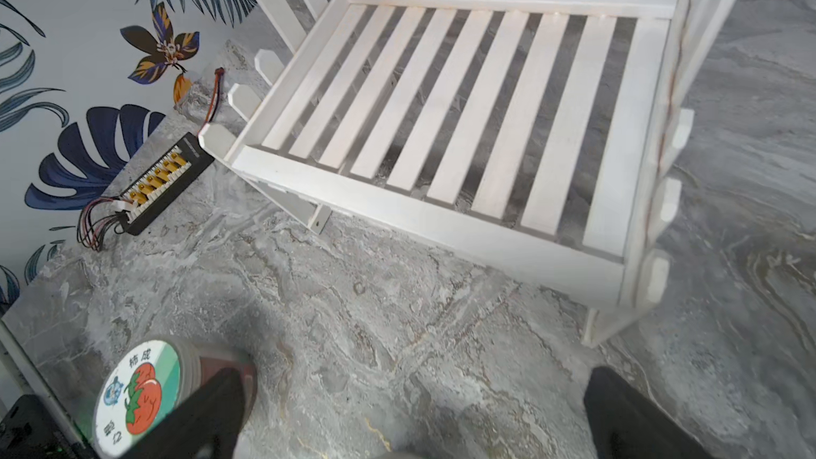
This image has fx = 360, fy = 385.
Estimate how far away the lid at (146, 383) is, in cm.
26.9
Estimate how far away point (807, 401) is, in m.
0.240
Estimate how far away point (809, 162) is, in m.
0.305
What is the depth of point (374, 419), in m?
0.303
